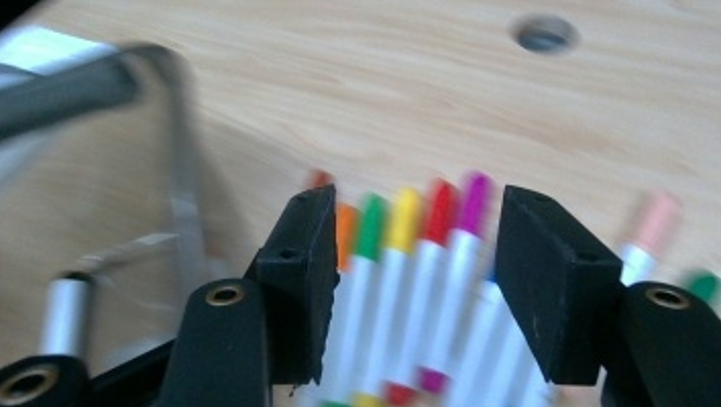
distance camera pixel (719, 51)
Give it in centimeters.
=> 31.7 cm
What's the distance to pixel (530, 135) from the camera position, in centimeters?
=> 30.7 cm
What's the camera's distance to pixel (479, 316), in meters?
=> 0.234 m
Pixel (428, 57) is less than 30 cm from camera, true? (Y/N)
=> N
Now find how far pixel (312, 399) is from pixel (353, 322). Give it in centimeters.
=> 4.4 cm
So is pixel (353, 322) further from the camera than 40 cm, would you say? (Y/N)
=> N
